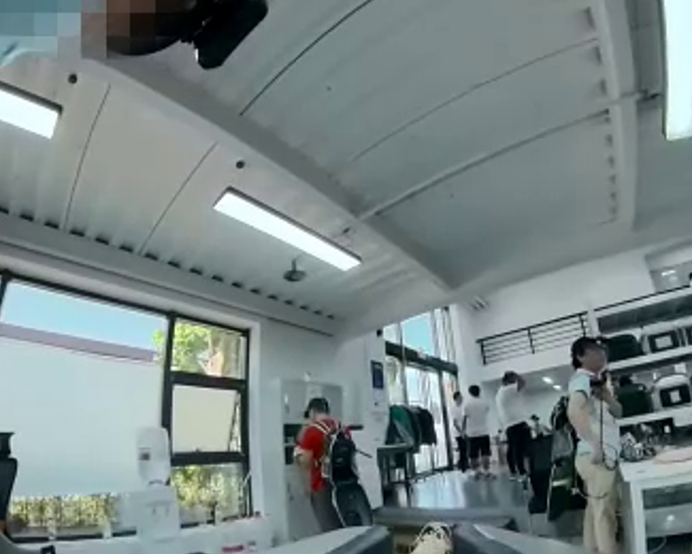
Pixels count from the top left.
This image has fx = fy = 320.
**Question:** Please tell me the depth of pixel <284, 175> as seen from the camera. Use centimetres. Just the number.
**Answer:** 214.7

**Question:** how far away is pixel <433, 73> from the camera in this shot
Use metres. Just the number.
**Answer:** 1.697

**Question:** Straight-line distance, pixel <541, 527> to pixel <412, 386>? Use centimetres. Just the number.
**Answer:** 289.0

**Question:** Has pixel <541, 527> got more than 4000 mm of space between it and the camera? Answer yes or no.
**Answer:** no

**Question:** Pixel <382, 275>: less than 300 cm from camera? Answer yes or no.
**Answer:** no

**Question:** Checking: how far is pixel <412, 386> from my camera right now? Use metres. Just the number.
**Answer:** 4.644

